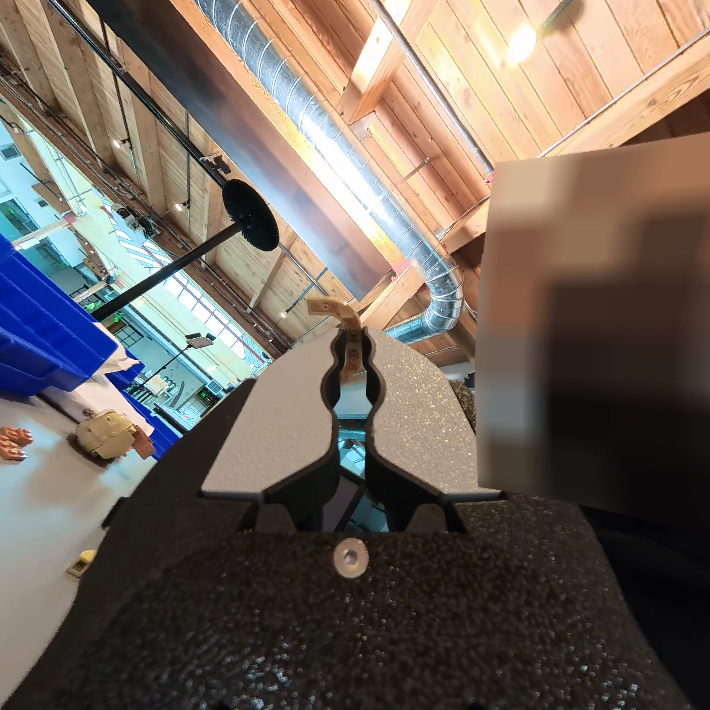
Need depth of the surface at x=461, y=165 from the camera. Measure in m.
2.30 m
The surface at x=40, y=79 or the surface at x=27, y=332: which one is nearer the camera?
the surface at x=27, y=332
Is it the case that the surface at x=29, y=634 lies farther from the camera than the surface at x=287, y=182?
no
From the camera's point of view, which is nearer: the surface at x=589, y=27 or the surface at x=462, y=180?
the surface at x=589, y=27
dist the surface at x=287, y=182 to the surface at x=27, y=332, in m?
2.37 m
